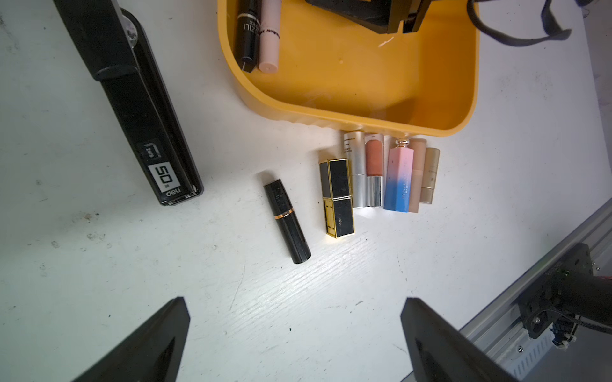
Sweeping the round black lipstick away from the stapler means moving it which way in the image, right or left?
right
If you faced the camera, which of your ears, left or right, would be farther from the stapler?
left
